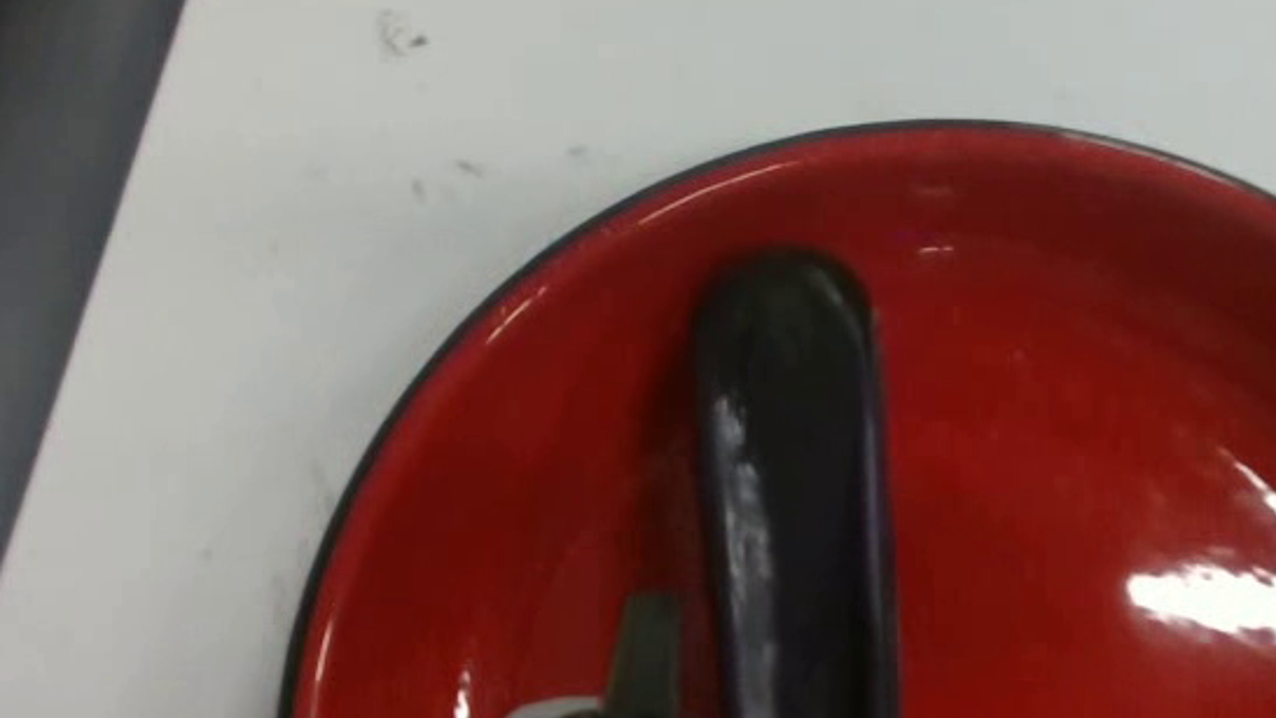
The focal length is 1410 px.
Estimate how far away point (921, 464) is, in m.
0.301
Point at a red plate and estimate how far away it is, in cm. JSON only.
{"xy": [1125, 361], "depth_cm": 30.6}
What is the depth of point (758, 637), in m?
0.262
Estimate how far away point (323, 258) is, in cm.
33.0
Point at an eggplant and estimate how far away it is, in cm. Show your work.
Pixel: (791, 501)
Endpoints: (709, 550), (881, 537)
Apparent size = √((881 − 709)² + (550 − 537)²) = 172 px
Physical size ≈ 3.3 cm
Distance = focal length × physical size ÷ apparent size = 1410 × 3.3 ÷ 172 = 27.1 cm
